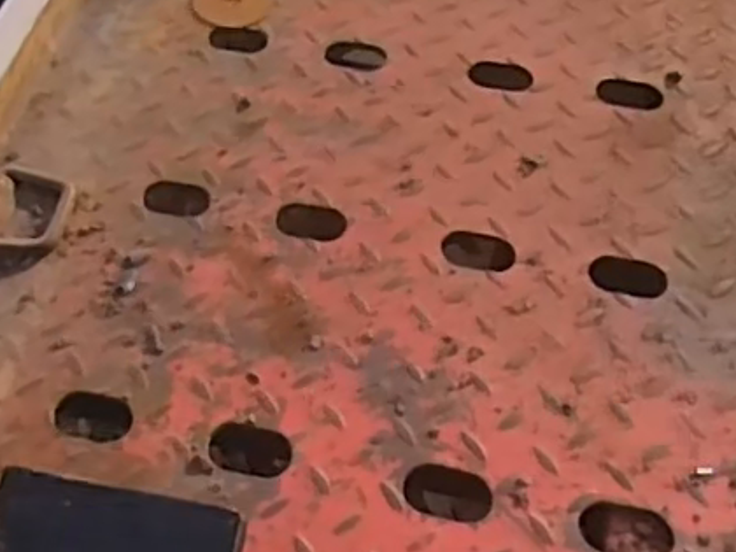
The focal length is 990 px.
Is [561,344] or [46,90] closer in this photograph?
[561,344]

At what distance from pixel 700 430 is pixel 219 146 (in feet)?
1.370

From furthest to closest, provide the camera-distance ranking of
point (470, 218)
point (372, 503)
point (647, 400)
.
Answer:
point (470, 218) → point (647, 400) → point (372, 503)

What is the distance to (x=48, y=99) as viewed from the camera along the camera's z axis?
838mm

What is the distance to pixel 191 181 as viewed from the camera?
79.2 cm

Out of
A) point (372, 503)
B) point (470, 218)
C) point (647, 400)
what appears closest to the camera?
point (372, 503)

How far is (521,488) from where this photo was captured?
2.147 ft

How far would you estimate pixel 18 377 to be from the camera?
0.673 metres

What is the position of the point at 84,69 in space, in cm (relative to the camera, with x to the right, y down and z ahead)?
(-25.6, -18.7, 86.4)

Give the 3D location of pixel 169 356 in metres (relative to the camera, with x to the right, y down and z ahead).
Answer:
(-0.141, 0.057, 0.691)

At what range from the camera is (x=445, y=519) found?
25.16 inches

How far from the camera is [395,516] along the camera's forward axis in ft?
2.093

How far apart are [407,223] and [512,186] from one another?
96 millimetres

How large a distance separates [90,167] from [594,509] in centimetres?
46.0

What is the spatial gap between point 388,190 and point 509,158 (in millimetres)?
107

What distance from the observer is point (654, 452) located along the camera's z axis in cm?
68.1

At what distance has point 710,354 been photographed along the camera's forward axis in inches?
28.62

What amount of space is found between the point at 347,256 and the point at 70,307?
21.0cm

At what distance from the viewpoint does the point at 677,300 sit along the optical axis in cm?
75.5

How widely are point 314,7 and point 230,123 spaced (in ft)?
0.578

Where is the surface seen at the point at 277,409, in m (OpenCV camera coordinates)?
(-0.062, 0.090, 0.674)

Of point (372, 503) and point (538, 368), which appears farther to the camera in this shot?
point (538, 368)

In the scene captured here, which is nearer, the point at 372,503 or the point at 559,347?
the point at 372,503
